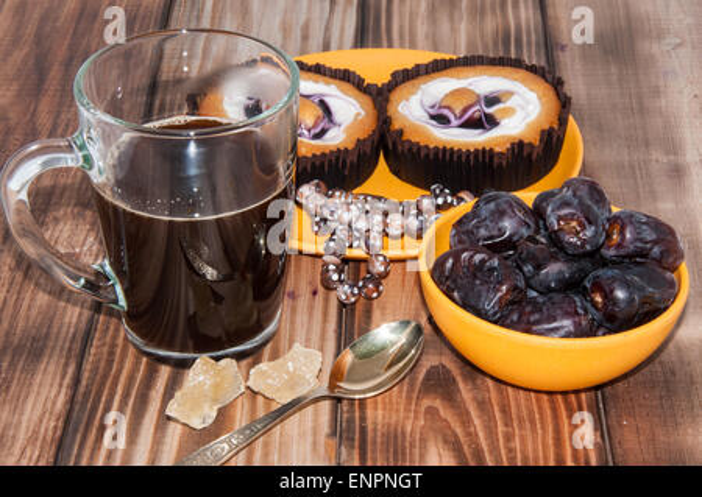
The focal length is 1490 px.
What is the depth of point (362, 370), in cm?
59.4
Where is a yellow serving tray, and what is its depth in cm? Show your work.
Position in the image: (387, 179)
Endpoints: (297, 207), (581, 136)
Span in the image = √((581 − 297)² + (207 − 136)²) = 293 px
True span ≈ 14.1 cm
Distance from the camera = focal length × true span ÷ span in the image = 1490 × 14.1 ÷ 293 = 71.7 cm
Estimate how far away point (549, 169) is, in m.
0.712
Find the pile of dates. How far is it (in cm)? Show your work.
Position in the image: (560, 262)
Endpoints: (439, 259), (676, 268)
Span in the image = √((676 − 439)² + (268 − 259)²) = 237 px
True span ≈ 9.2 cm
Distance from the camera = focal length × true span ÷ span in the image = 1490 × 9.2 ÷ 237 = 57.8 cm
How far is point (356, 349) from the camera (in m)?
0.602
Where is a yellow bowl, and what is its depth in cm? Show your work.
Position in the image: (538, 349)
Endpoints: (426, 299), (641, 362)
Span in the image = √((641 − 426)² + (362 − 299)²) = 224 px
True span ≈ 8.6 cm
Distance from the camera = focal length × true span ÷ span in the image = 1490 × 8.6 ÷ 224 = 57.2 cm
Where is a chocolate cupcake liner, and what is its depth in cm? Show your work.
Position in the image: (479, 159)
Endpoints: (382, 142), (563, 139)
Span in the image = √((563 − 382)² + (142 − 139)²) = 181 px
True span ≈ 8.5 cm
Distance from the camera = focal length × true span ÷ span in the image = 1490 × 8.5 ÷ 181 = 70.0 cm
